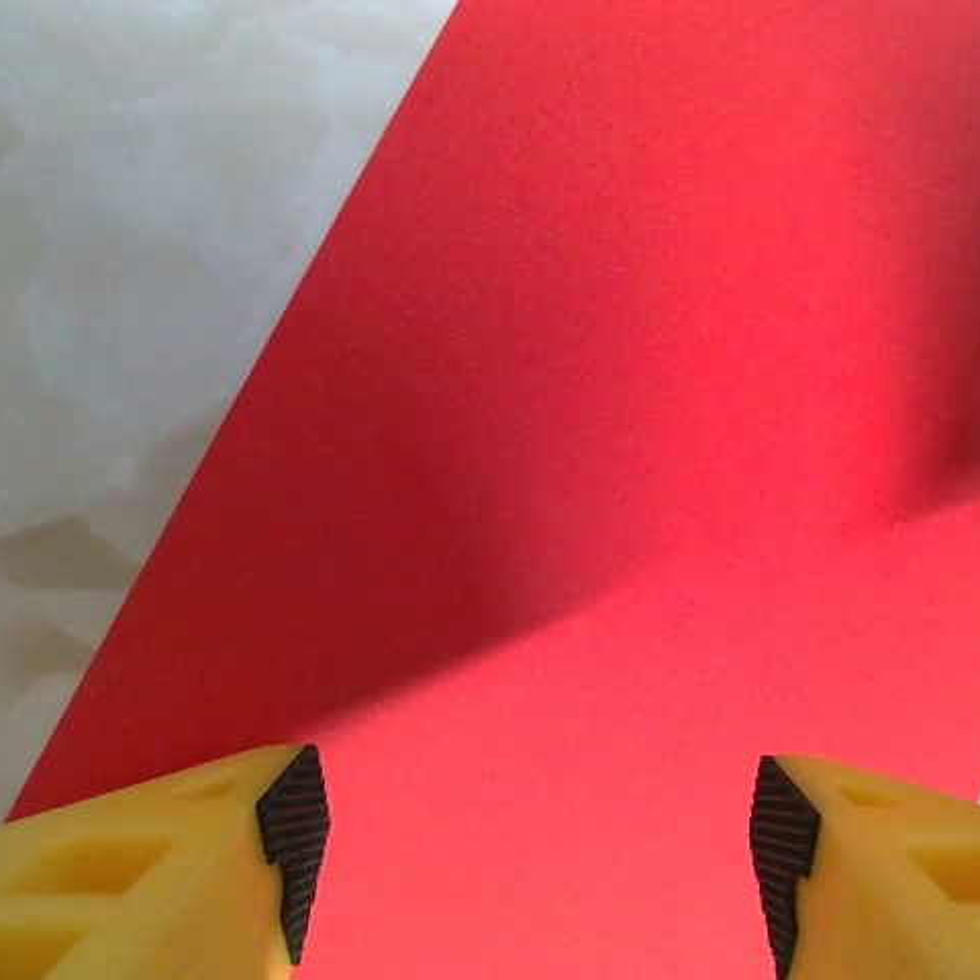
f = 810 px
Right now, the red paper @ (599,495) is 0.04 meters from the gripper tips.
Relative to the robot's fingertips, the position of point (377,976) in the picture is lower.
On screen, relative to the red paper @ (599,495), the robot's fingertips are lower.
